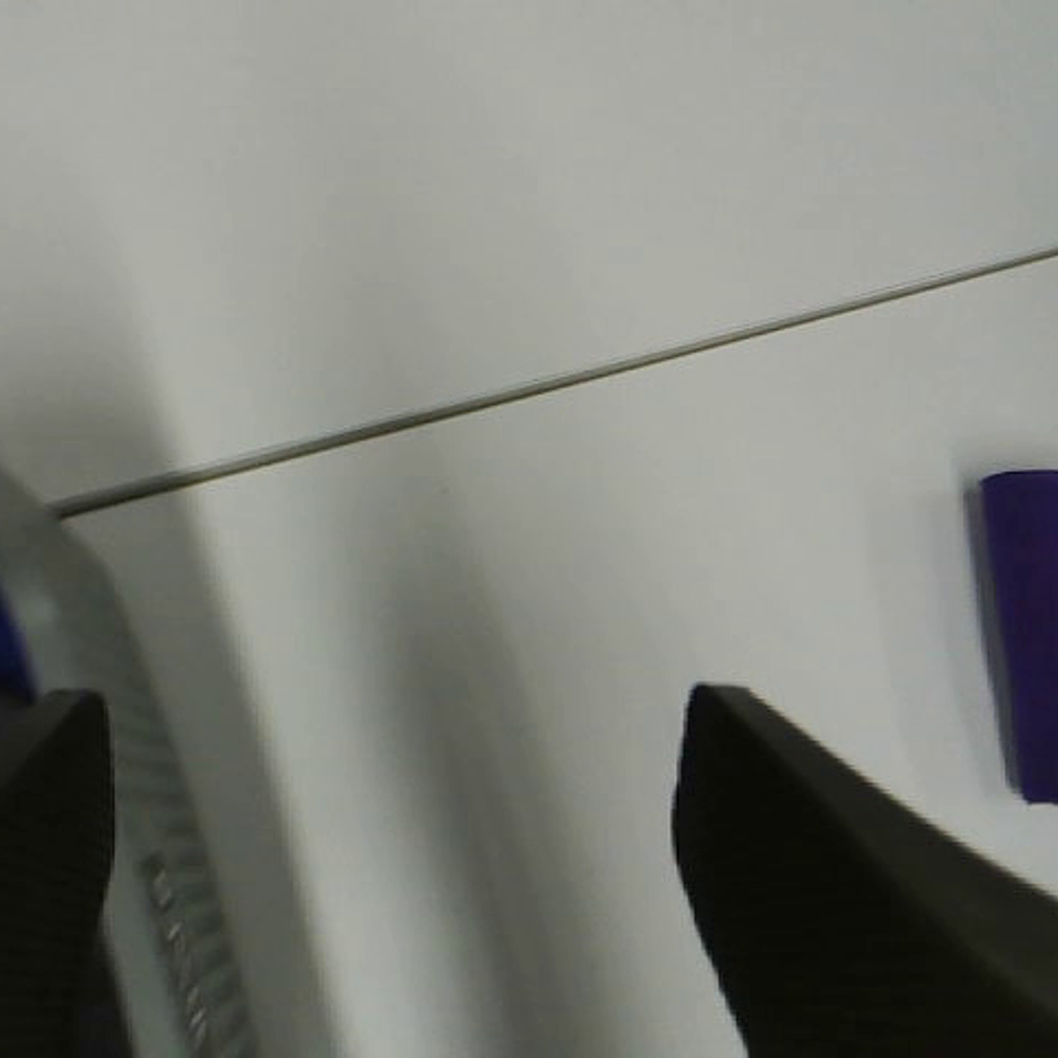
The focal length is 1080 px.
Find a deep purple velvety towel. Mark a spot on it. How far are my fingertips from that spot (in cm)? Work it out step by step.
Where the fingertips would meet: pixel (391, 766), depth ~ 12.1 cm
Deep purple velvety towel: pixel (1041, 512), depth ~ 40.1 cm
Forward = object depth - fingertip depth = 40.1 - 12.1 = 28.0 cm
Right of the fingertips ~ 23.7 cm
Down from the fingertips ~ -2.0 cm
Straight-line distance = sqrt(forward**2 + right**2 + down**2) = sqrt(28.0**2 + 23.7**2 + (-2.0)**2) = 36.7 cm
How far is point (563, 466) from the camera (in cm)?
44.8
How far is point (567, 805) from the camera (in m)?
0.407
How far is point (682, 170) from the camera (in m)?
0.482
